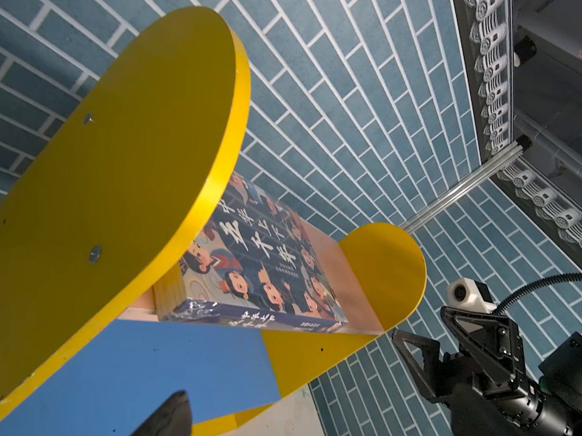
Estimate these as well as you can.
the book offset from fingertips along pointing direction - 14.2 cm
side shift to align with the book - 5.5 cm left
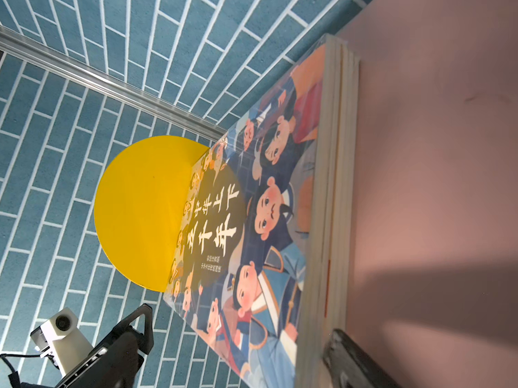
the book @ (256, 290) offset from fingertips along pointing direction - 3.4 cm
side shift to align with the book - 1.7 cm right
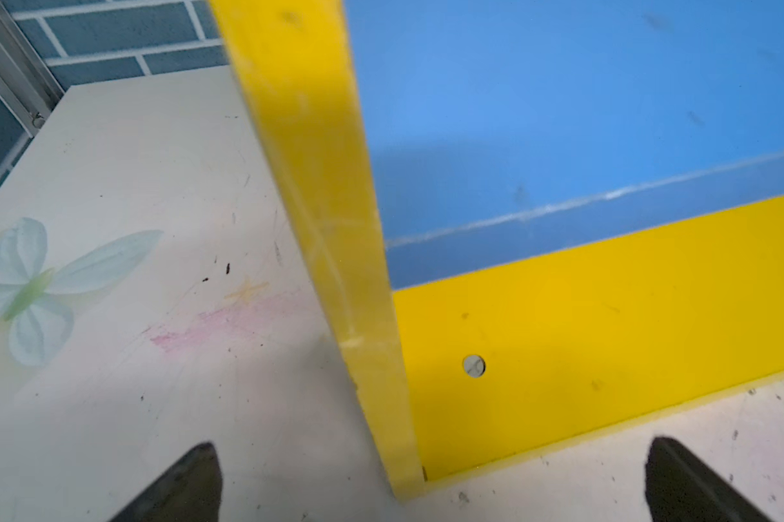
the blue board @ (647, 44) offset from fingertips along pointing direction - 4.9 cm
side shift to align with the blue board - 5.4 cm right
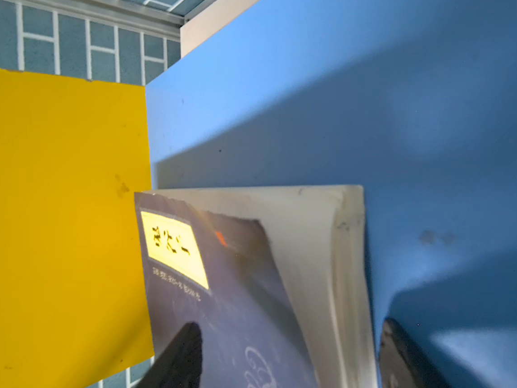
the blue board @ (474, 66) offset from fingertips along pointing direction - 1.5 cm
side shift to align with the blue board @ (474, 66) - 4.8 cm right
